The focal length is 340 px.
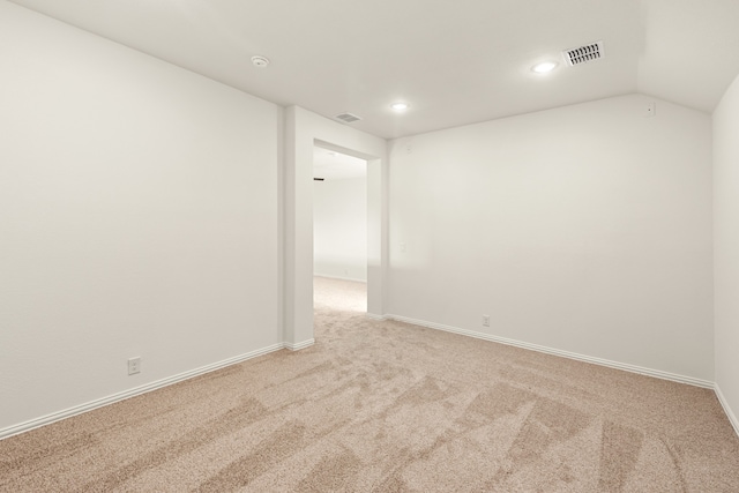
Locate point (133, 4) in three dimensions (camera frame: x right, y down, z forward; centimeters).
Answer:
(-145, -149, 208)

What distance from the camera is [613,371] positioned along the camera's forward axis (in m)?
3.25

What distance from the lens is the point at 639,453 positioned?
79.7 inches

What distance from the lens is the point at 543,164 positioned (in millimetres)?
3740

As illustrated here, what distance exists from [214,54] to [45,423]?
9.38 feet

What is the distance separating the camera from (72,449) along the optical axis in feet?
6.59

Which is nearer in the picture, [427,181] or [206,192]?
[206,192]

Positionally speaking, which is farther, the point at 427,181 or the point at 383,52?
the point at 427,181

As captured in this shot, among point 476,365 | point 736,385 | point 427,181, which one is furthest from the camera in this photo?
point 427,181

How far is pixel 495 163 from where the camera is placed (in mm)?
4074

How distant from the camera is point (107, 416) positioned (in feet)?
7.79

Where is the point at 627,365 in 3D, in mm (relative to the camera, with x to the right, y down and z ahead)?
(2489, 1147, 3270)

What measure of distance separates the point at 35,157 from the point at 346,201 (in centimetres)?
685

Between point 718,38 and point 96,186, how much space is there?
13.5ft

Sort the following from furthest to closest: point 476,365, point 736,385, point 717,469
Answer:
1. point 476,365
2. point 736,385
3. point 717,469

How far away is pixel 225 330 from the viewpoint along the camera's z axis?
329 cm

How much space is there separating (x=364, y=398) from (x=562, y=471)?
1.36 meters

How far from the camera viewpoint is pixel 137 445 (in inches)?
81.1

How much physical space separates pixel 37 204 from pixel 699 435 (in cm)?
455

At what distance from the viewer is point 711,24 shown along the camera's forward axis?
74.6 inches

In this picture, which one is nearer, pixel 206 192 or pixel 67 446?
pixel 67 446

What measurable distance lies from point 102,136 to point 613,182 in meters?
4.42

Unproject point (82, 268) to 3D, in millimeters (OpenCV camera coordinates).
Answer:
(-2027, 155, 2395)
